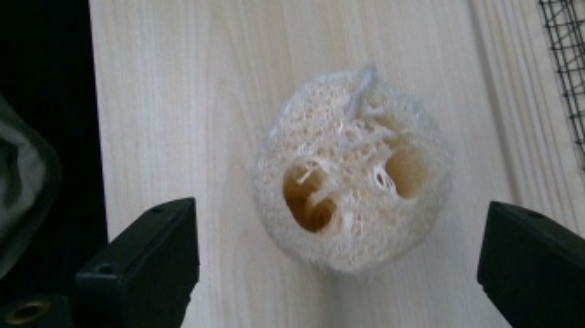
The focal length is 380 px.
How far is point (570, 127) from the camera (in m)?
0.196
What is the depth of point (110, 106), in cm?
20.4
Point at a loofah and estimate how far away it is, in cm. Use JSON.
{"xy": [351, 169], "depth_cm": 11.5}
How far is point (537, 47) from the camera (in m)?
0.202
